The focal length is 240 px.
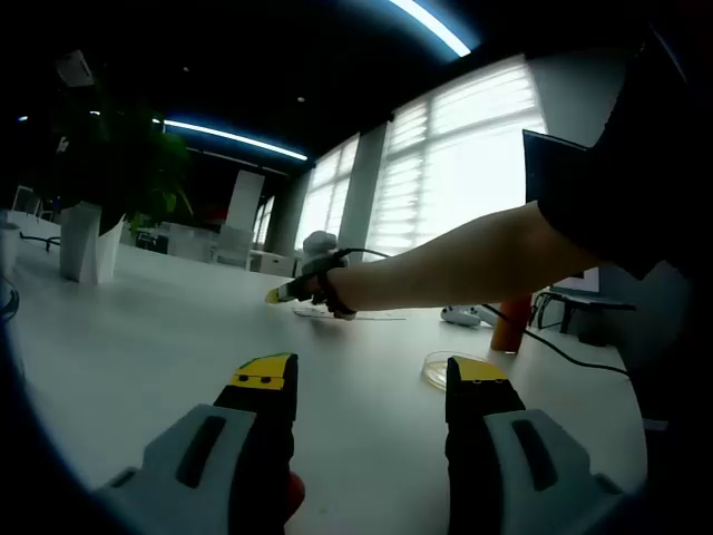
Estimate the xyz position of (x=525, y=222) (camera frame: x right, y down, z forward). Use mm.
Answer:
(162, -37, 199)

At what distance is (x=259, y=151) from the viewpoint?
4.023 metres

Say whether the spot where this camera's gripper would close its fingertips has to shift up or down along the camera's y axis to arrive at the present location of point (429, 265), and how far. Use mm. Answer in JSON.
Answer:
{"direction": "up", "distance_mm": 43}

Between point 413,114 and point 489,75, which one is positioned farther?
point 413,114

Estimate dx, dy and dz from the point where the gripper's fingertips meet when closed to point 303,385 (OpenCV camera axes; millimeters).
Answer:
(-59, 74, 81)

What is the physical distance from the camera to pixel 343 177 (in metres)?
3.232

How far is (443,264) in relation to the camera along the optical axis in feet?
0.809

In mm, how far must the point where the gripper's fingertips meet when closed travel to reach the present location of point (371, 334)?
319

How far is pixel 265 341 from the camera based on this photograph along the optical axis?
0.292 metres

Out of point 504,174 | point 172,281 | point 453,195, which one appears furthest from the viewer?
point 453,195

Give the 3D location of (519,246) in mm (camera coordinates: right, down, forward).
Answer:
(152, -12, 198)

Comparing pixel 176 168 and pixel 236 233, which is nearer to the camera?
pixel 176 168

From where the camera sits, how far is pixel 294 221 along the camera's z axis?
459.8cm

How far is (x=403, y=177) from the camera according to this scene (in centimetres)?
216.7

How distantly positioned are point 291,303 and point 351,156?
10.098 ft

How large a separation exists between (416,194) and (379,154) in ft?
2.918

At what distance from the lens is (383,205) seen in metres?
2.323

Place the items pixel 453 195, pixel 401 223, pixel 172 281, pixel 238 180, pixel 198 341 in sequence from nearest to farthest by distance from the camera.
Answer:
1. pixel 198 341
2. pixel 172 281
3. pixel 453 195
4. pixel 401 223
5. pixel 238 180

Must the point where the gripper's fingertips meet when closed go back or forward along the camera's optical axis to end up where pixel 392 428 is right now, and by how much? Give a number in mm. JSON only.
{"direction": "forward", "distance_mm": 31}

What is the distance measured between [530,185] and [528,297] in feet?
2.015

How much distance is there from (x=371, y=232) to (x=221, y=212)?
401.2cm

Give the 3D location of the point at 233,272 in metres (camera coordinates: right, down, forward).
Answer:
(-0.539, 0.056, 0.858)

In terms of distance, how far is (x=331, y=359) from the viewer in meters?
0.284

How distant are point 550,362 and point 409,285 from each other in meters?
0.348

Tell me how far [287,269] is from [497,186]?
2493mm

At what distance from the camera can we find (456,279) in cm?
23.9

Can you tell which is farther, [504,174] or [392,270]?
[504,174]
